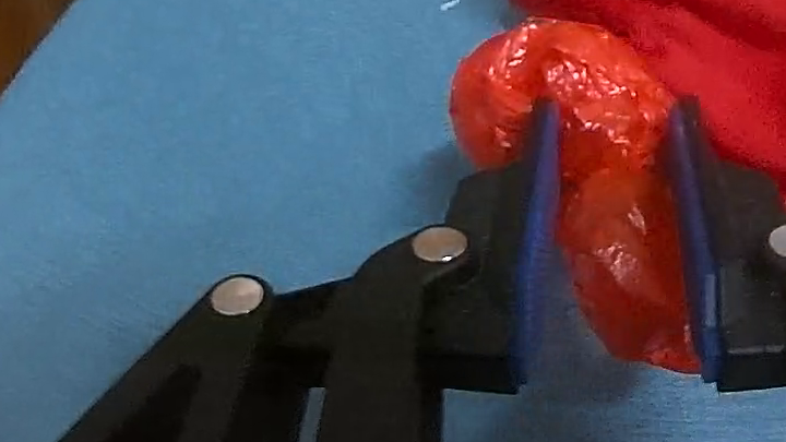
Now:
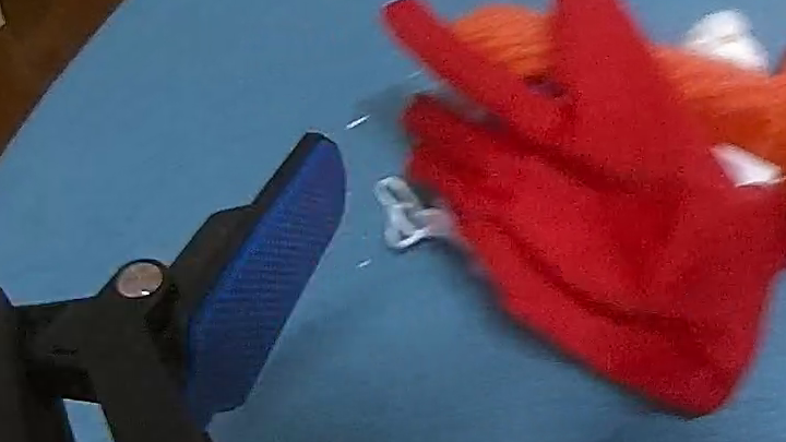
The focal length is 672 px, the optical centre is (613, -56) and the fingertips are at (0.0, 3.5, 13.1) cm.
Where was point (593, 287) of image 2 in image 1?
[755, 144]
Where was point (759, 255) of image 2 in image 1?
out of view
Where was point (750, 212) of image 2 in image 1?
out of view
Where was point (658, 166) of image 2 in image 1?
out of view
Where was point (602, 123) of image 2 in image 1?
out of view
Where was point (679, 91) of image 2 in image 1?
out of view
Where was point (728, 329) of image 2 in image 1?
out of view
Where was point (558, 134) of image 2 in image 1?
out of view
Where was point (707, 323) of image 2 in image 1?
out of view
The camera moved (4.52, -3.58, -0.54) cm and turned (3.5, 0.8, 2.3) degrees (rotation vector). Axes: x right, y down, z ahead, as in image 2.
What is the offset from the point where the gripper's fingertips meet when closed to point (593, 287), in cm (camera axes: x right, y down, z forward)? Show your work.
Match in image 1: (755, 144)
Lens distortion: large, but it has little effect on this depth
Without the rotation = (755, 144) rotated by (-3.5, -0.8, -2.3) degrees = (757, 183)
Disparity in x = 757 - 593 = 164 px
Pixels from centre = 757 - 613 = 144 px
Depth = (focal length · move right - pixels from centre · move ahead) / disparity = (672 · 4.52 - 144 · (-0.54)) / 164 = (3037.44 - (-77.76)) / 164 = 3115.2 / 164 = 19.0 cm
Right of the camera ≈ -0.6 cm
Down from the camera ≈ 10.7 cm
From the fingertips = (right, down, depth) - fingertips = (-0.6, 10.7, 19.0) - (0.0, 3.5, 13.1) = (-0.6, 7.2, 5.9) cm
Between the fingers? no
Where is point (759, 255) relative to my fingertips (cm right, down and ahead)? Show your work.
Match in image 1: out of view, so can't triangulate
Depth ≈ 17.9 cm
Right of the camera ≈ 4.3 cm
Down from the camera ≈ 9.2 cm
From the fingertips = (right, down, depth) - fingertips = (4.3, 9.2, 17.9) - (0.0, 3.5, 13.1) = (4.3, 5.7, 4.8) cm
Between the fingers? no
